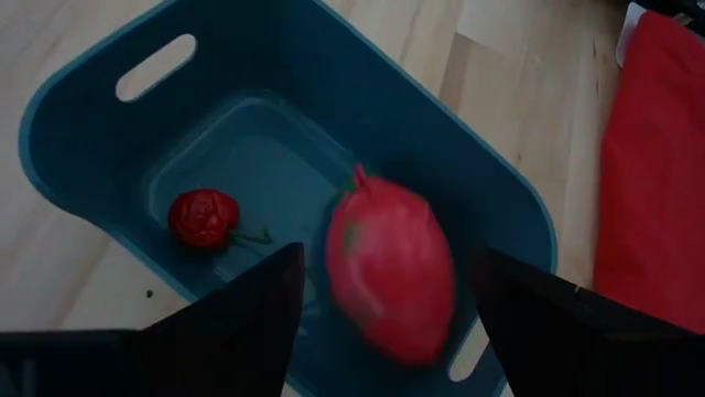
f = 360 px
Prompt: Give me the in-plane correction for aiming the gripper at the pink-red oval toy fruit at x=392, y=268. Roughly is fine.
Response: 0 centimetres to the right, 1 centimetre down

